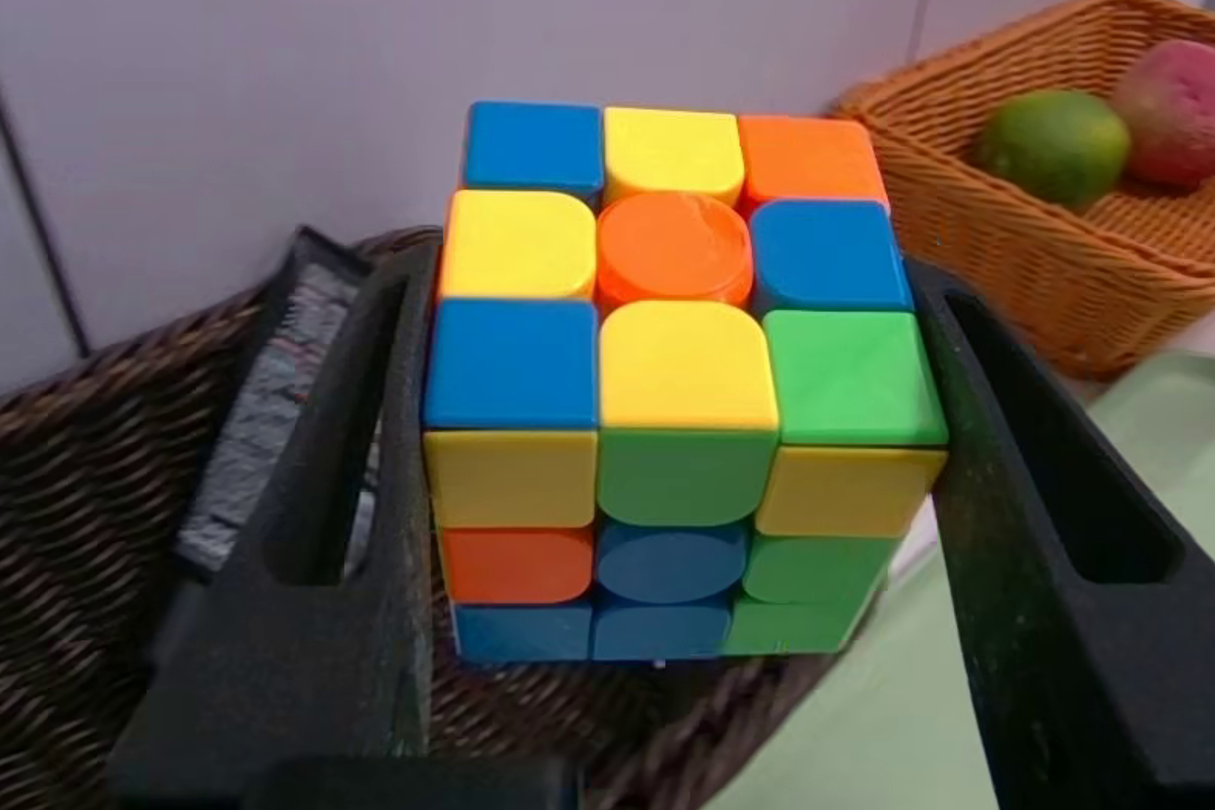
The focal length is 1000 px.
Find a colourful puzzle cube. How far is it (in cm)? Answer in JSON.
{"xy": [690, 451], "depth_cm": 11.3}
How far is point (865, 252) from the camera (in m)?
0.129
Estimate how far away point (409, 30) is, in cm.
30.2
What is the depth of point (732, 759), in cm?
20.3
